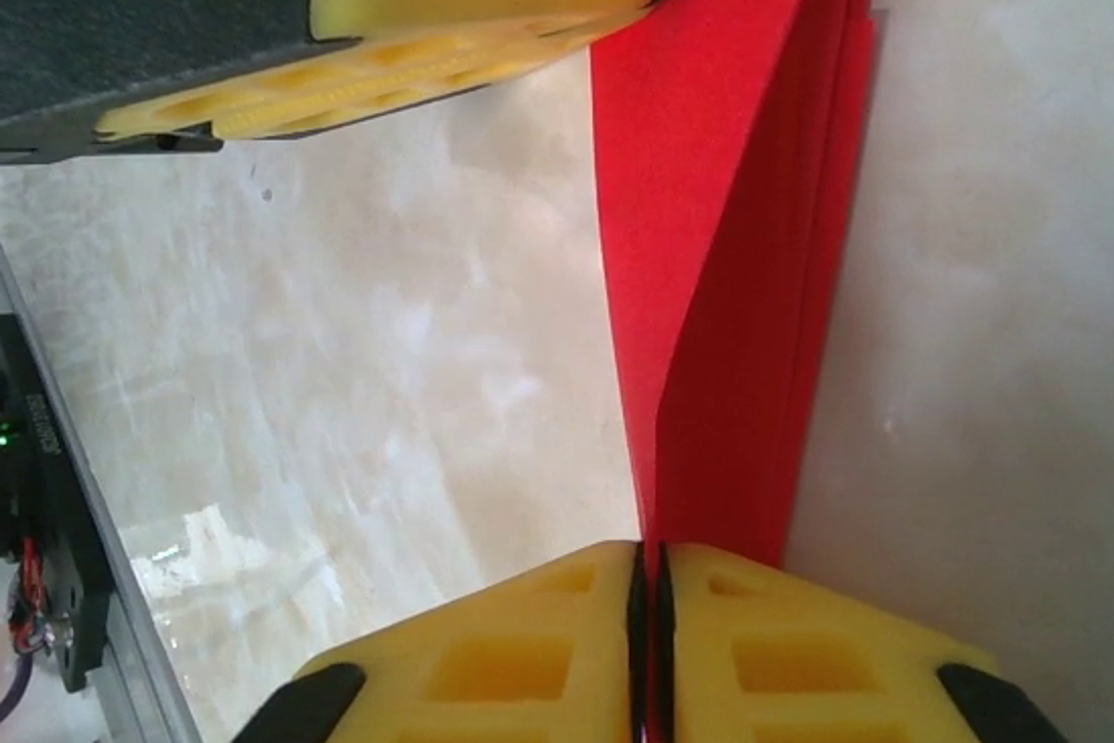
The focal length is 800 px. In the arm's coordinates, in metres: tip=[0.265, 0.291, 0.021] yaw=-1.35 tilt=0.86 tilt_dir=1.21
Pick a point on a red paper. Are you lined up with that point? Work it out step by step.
Red paper: at (727, 96)
Where the gripper would land, going straight down: (715, 554)
Offset right in the image ≈ 0.008 m
Offset up in the image ≈ 0.056 m
Image right, in the arm's axes = (cos(yaw), sin(yaw)) = (cos(-1.35), sin(-1.35)) = (0.219, -0.976)
Image up, in the arm's axes = (-sin(yaw), cos(yaw)) = (0.976, 0.219)
Move = offset right × image right + offset up × image up = 0.008 × (0.219, -0.976) + 0.056 × (0.976, 0.219) = (0.056, 0.004) m
Goal = tip + move = (0.265, 0.291) + (0.056, 0.004) = (0.321, 0.295) m
Length of the move = √(0.056² + 0.004²) = 0.056 m
Lined up (within 0.02 m)? 0.056 ≥ 0.02, so no
